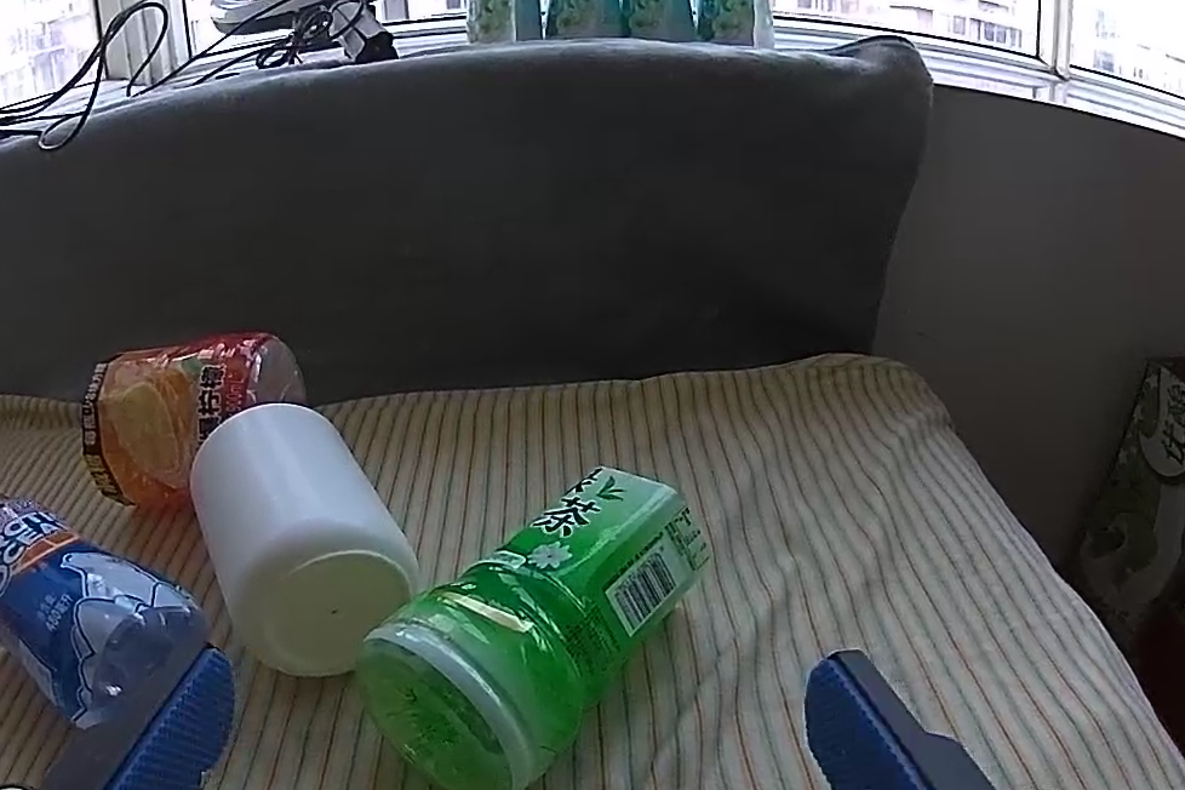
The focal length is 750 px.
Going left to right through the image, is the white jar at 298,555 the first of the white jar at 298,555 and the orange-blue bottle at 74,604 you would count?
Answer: no
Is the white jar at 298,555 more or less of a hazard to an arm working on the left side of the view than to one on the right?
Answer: more
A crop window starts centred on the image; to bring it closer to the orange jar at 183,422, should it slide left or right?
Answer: left
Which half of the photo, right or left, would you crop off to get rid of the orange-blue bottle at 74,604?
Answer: left
